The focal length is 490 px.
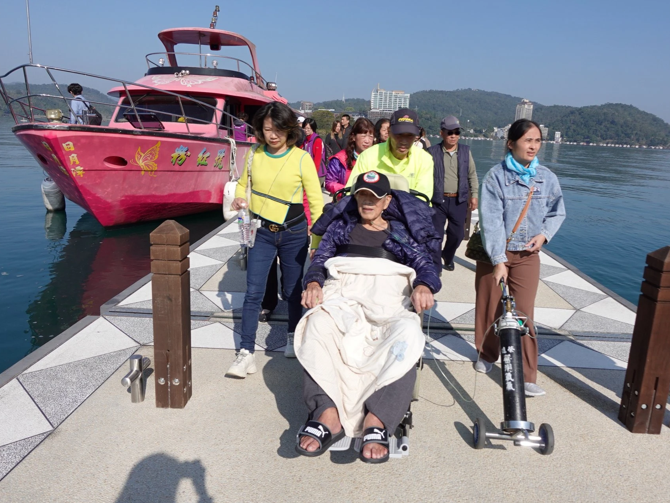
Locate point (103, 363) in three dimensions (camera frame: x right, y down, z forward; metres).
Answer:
(-1.68, 0.81, 3.59)

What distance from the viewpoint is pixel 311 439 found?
234 cm

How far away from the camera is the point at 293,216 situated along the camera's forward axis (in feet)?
11.7

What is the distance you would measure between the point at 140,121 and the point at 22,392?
25.6 feet

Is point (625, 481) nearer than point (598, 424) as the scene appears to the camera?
Yes

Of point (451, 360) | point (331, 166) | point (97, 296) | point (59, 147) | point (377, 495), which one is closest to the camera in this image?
point (377, 495)

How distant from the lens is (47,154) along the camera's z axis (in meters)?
8.92

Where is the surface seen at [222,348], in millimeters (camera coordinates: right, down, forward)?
(-894, 771, 3914)

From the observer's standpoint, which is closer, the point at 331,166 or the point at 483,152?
the point at 331,166

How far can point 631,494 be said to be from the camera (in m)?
2.34

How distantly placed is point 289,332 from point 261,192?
3.70ft

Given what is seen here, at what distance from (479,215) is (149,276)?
3.75 m

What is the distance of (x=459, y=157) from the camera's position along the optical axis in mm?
5422

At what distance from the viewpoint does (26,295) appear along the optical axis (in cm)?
697

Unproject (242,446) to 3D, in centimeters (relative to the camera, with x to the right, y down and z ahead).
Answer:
(-50, 106, 266)

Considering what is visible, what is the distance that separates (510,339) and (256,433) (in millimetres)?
1538

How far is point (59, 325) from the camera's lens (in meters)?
6.00

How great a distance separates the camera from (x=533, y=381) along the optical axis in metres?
3.25

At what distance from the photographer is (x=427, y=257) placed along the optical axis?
3067 millimetres

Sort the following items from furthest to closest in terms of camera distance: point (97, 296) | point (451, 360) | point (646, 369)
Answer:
point (97, 296)
point (451, 360)
point (646, 369)

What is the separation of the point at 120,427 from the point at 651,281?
10.2 feet

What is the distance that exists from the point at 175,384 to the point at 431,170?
237 centimetres

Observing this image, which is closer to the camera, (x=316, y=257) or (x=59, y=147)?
(x=316, y=257)
